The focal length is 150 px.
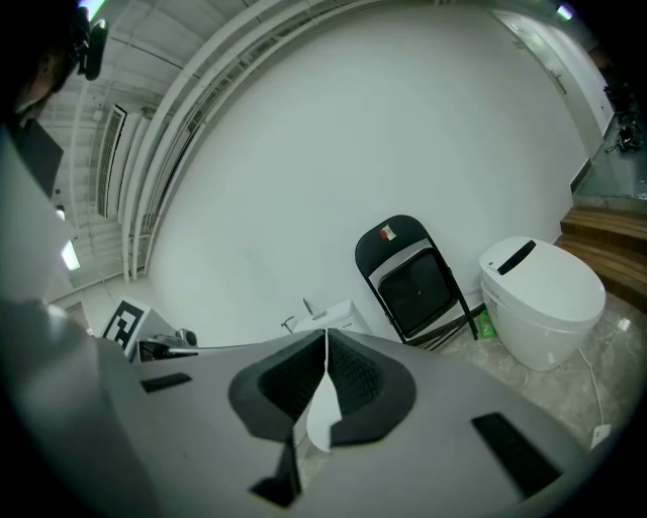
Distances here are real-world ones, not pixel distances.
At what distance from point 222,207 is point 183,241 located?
2.807ft

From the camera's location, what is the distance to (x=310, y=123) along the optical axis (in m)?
0.823

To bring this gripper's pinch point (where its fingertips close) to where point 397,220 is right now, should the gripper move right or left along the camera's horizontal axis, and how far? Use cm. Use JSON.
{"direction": "right", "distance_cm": 42.4}

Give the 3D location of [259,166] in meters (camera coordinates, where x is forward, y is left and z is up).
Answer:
(0.981, 0.471, 0.652)

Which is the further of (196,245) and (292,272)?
(196,245)

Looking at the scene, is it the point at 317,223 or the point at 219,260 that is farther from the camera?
the point at 219,260

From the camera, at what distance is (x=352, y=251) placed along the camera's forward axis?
0.963 m

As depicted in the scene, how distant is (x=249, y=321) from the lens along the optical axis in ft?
4.460

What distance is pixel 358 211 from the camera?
0.895m

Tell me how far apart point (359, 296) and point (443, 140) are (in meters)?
1.156

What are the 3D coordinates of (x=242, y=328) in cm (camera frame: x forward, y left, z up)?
(142.2, 86.5, -77.7)

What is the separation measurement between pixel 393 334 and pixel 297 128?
1.626m

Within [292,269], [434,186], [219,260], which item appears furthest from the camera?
[219,260]

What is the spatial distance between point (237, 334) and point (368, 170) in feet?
6.530

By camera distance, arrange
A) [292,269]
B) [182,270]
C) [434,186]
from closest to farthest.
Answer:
[434,186]
[292,269]
[182,270]

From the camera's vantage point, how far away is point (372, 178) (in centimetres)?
82.6

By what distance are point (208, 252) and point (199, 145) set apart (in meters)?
1.102

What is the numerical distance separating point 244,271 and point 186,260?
3.287ft

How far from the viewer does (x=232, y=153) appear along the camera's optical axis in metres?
1.014

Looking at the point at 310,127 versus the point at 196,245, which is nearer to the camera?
the point at 310,127

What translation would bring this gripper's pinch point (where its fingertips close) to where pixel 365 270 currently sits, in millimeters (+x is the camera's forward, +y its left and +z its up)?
(708, -236, -31)

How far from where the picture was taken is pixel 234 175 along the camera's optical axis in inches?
41.40

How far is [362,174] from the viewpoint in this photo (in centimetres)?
83.5

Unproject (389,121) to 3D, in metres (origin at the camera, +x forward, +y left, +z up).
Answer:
(0.706, -0.400, 0.806)

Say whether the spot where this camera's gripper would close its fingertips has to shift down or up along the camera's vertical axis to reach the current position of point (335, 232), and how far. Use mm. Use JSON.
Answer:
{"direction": "up", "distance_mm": 200}

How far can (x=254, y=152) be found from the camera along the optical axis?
0.965 meters

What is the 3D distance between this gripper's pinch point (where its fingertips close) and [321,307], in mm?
1063
